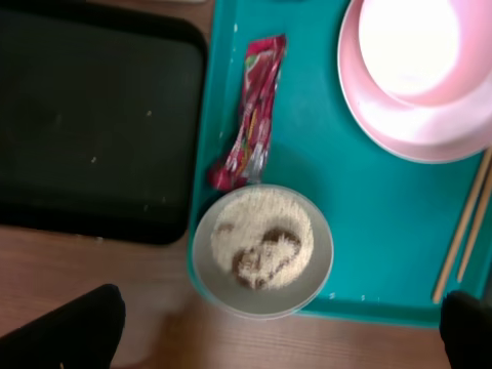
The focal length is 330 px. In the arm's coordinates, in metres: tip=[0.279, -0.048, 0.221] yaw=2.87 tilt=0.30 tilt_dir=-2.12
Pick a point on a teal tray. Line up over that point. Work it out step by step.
Teal tray: pixel (388, 199)
Going straight down, the gripper lands at: (263, 187)
Offset right in the image ~ 0.126 m
Offset up in the image ~ -0.019 m
Image right, in the arm's axes = (cos(yaw), sin(yaw)) = (cos(2.87), sin(2.87)) = (-0.963, 0.268)
Image up, in the arm's axes = (-sin(yaw), cos(yaw)) = (-0.268, -0.963)
Move = offset right * image right + offset up * image up = 0.126 * (-0.963, 0.268) + (-0.019) * (-0.268, -0.963) = (-0.116, 0.052) m
New position = tip + move = (0.279, -0.048) + (-0.116, 0.052) = (0.163, 0.004) m
Length of the move = sqrt((-0.116)**2 + 0.052**2) = 0.127 m
Lined up to begin with (within 0.02 m)? 0.127 >= 0.02, so no
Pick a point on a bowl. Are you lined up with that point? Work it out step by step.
Bowl: pixel (265, 303)
Going straight down, the gripper lands at: (263, 187)
Offset right in the image ~ 0.001 m
Offset up in the image ~ -0.109 m
Image right, in the arm's axes = (cos(yaw), sin(yaw)) = (cos(2.87), sin(2.87)) = (-0.963, 0.268)
Image up, in the arm's axes = (-sin(yaw), cos(yaw)) = (-0.268, -0.963)
Move = offset right * image right + offset up * image up = 0.001 * (-0.963, 0.268) + (-0.109) * (-0.268, -0.963) = (0.028, 0.105) m
New position = tip + move = (0.279, -0.048) + (0.028, 0.105) = (0.307, 0.057) m
Length of the move = sqrt(0.028**2 + 0.105**2) = 0.109 m
Lined up (within 0.02 m)? 0.109 >= 0.02, so no
